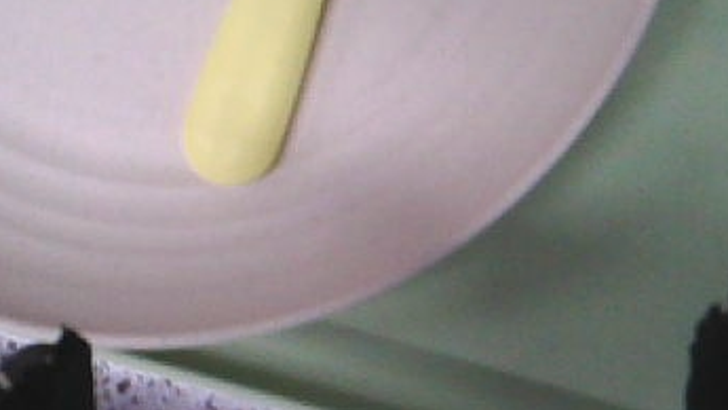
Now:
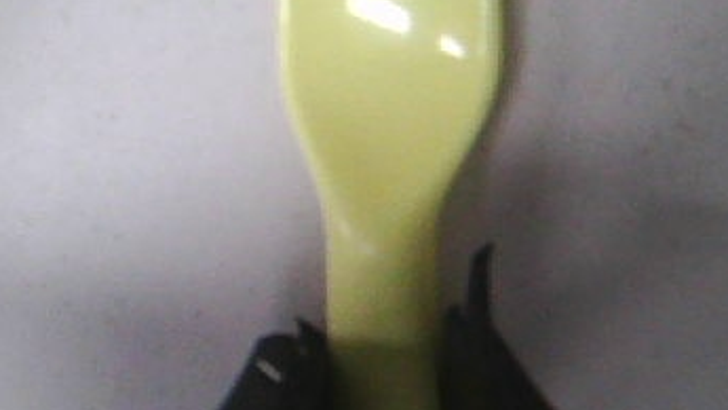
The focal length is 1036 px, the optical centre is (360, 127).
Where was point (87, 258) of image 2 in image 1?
out of view
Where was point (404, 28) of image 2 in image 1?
out of view
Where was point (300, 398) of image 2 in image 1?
on the gripper
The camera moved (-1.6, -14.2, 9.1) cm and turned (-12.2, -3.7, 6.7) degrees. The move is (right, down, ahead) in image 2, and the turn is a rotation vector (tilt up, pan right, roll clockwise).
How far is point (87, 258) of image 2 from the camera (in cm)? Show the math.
In image 1: out of view, so can't triangulate
Depth by eye: about 13.1 cm
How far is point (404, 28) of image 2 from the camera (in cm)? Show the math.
In image 1: out of view, so can't triangulate
Depth by eye: about 11.2 cm
